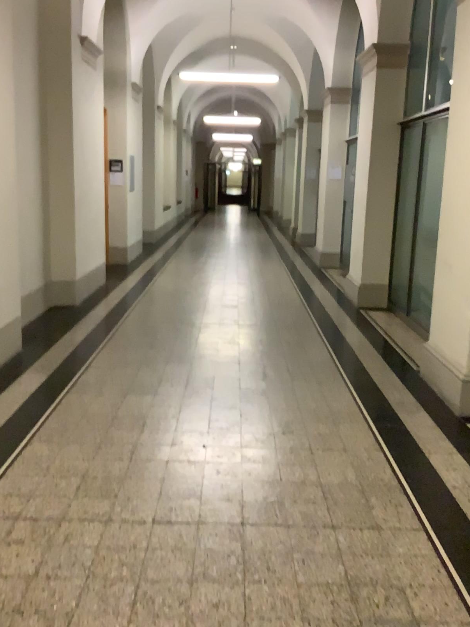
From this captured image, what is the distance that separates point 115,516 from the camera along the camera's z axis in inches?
113

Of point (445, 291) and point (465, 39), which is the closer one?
point (465, 39)

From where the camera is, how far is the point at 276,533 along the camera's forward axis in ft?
9.14

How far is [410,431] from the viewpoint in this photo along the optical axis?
3938 millimetres

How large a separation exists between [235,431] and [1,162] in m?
2.64

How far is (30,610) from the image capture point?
2.26 metres

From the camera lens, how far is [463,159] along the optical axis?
4160 mm

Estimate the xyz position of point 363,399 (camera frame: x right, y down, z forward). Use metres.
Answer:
(0.92, 0.61, 4.53)

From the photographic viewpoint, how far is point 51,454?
344 cm

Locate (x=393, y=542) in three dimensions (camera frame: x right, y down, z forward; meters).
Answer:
(0.68, 0.98, 2.75)

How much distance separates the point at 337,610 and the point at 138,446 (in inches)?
63.0

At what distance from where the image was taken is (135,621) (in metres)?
2.22

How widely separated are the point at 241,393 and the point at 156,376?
0.73 meters

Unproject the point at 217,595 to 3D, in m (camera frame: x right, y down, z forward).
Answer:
(-0.06, 1.04, 2.37)

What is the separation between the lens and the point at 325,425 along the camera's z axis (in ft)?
13.1

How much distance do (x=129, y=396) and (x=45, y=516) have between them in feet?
5.15

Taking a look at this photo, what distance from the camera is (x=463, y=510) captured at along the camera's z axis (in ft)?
9.96

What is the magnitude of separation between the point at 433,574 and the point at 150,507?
4.14 ft

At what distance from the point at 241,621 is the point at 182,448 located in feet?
4.60
